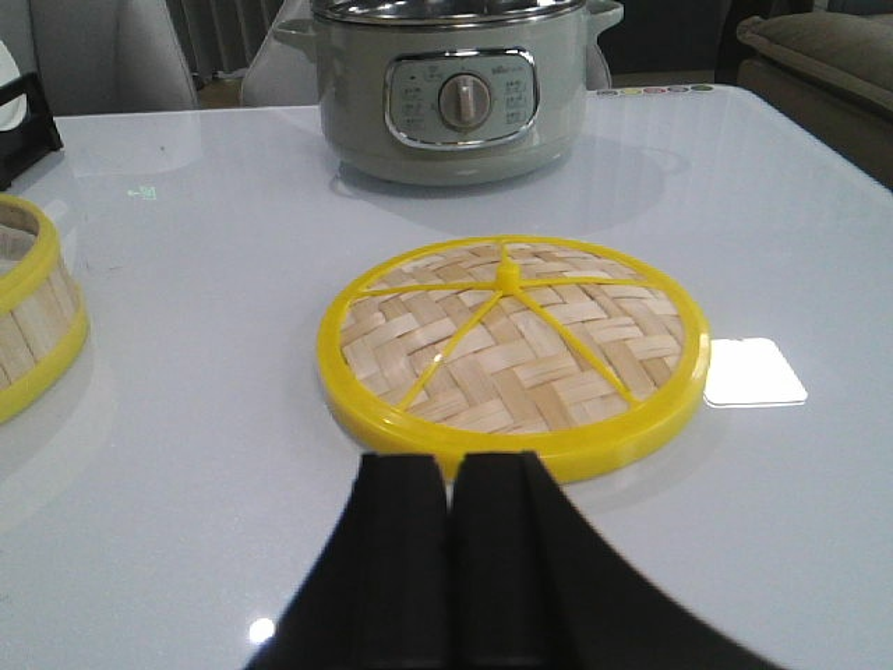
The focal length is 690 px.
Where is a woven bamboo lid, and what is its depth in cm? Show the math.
Location: (563, 349)
Opposite edges: (318, 347), (707, 366)
Span in the image = √((707 − 318)² + (366 − 347)²) = 389 px
Physical span ≈ 20.8 cm
Distance from the camera = focal length × physical span ÷ span in the image = 690 × 20.8 ÷ 389 = 36.9 cm
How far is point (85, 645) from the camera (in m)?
0.264
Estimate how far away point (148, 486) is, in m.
0.331
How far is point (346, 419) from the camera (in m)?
0.349
